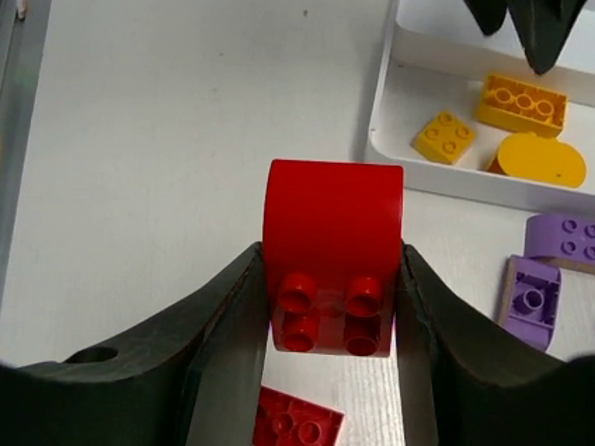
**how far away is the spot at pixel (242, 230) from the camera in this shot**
about 38.8 cm

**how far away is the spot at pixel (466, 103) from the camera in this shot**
about 41.7 cm

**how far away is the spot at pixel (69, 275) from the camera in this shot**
about 38.0 cm

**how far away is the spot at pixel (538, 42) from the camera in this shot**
about 29.4 cm

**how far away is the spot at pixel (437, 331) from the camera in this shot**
about 8.6 cm

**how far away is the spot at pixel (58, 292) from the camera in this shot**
about 37.6 cm

